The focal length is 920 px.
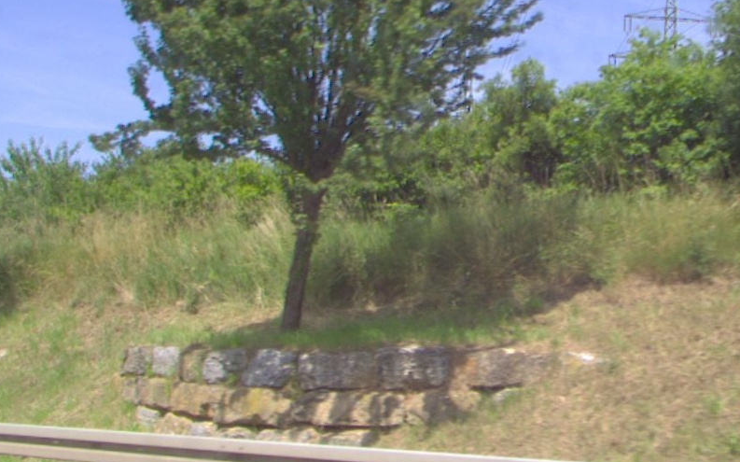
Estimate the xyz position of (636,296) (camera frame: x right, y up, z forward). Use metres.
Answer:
(3.15, -0.71, 10.47)

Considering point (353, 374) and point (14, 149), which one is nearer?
point (353, 374)

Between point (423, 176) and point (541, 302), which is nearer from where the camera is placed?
point (541, 302)

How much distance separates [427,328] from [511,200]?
14.8ft

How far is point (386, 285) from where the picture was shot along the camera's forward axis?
44.8 feet

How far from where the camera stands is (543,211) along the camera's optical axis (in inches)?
479

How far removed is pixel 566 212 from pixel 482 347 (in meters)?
3.43

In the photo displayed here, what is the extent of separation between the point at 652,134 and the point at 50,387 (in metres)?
9.93

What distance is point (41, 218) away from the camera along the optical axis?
71.0ft

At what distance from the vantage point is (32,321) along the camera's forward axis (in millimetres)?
18383

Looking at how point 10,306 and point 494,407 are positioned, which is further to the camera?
point 10,306

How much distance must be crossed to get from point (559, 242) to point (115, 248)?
9.57 meters

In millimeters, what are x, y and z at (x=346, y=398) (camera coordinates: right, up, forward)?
(-242, -1771, 10172)

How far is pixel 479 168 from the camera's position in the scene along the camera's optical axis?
15.5 metres

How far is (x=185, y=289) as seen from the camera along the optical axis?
16653 mm

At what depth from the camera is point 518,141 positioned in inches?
582

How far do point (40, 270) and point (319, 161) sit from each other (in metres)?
10.5

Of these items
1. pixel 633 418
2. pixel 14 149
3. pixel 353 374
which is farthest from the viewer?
pixel 14 149

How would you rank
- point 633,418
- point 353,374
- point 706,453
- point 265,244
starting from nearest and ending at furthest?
point 706,453 < point 633,418 < point 353,374 < point 265,244

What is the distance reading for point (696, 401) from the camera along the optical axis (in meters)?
8.25

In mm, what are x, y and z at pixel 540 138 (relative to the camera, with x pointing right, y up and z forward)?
(2770, 1437, 14786)

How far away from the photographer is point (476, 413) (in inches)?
374

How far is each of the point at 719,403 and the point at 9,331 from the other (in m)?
14.2
